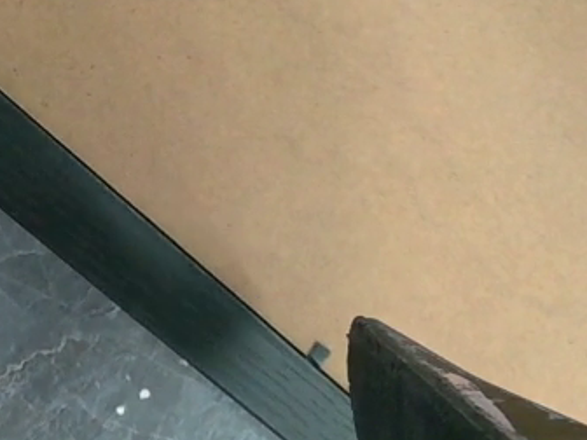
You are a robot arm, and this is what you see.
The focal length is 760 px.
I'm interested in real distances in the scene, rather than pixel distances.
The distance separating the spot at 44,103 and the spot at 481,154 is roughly 106 millimetres.
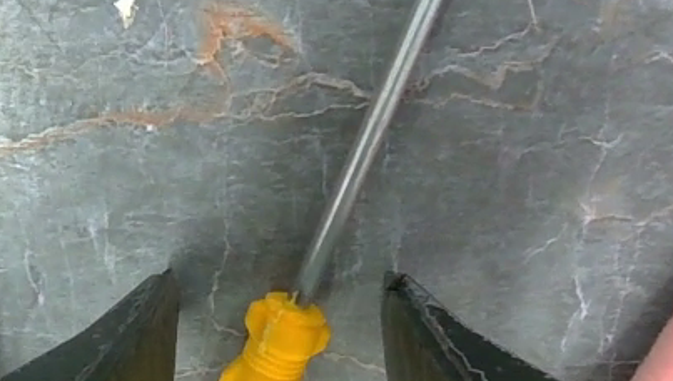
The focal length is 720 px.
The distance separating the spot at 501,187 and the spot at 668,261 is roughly 40 millimetres.
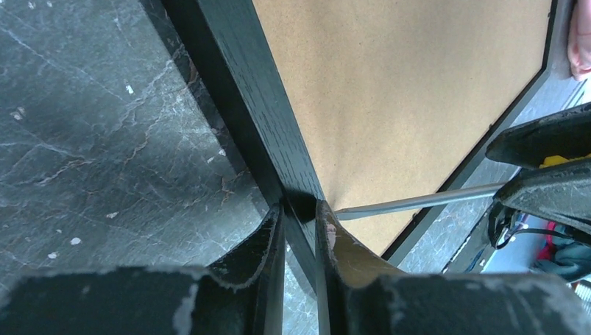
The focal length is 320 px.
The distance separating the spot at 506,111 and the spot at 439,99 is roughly 154 millimetres.
